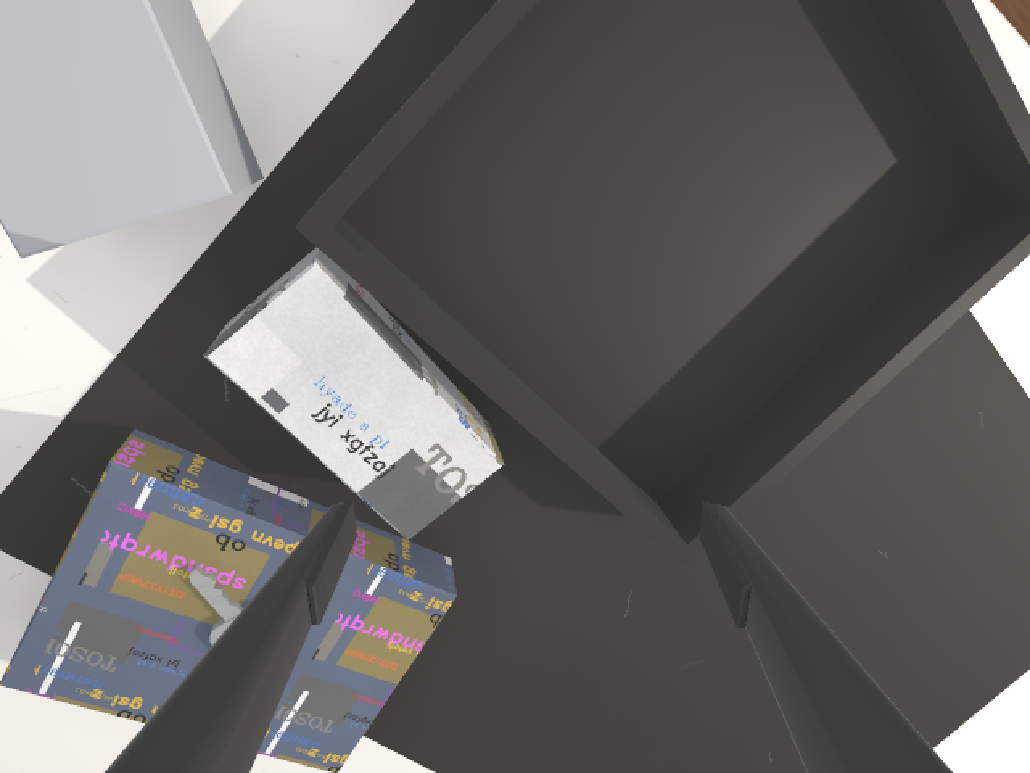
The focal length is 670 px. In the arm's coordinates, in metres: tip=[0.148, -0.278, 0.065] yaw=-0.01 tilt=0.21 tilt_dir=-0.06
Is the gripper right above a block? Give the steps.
Block: at (110, 119)
Going straight down, the gripper lands at: (471, 372)
Error right in the image ≈ -0.076 m
Error up in the image ≈ 0.068 m
Image right, in the arm's axes = (cos(yaw), sin(yaw)) = (cos(-0.01), sin(-0.01)) = (1.000, -0.010)
Image up, in the arm's axes = (-sin(yaw), cos(yaw)) = (0.010, 1.000)
Move = error right × image right + error up × image up = -0.076 × (1.000, -0.010) + 0.068 × (0.010, 1.000) = (-0.075, 0.069) m
Goal = tip + move = (0.148, -0.278) + (-0.075, 0.069) = (0.073, -0.209) m
Distance to move = √((-0.075)² + 0.069²) = 0.102 m
Lined up (within 0.02 m)? 0.102 ≥ 0.02, so no
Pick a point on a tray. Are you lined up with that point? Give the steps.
Tray: at (691, 226)
Going straight down, the gripper lands at: (471, 372)
Error right in the image ≈ 0.077 m
Error up in the image ≈ 0.035 m
Image right, in the arm's axes = (cos(yaw), sin(yaw)) = (cos(-0.01), sin(-0.01)) = (1.000, -0.010)
Image up, in the arm's axes = (-sin(yaw), cos(yaw)) = (0.010, 1.000)
Move = error right × image right + error up × image up = 0.077 × (1.000, -0.010) + 0.035 × (0.010, 1.000) = (0.077, 0.034) m
Goal = tip + move = (0.148, -0.278) + (0.077, 0.034) = (0.225, -0.244) m
Distance to move = √(0.077² + 0.034²) = 0.084 m
Lined up (within 0.02 m)? 0.084 ≥ 0.02, so no
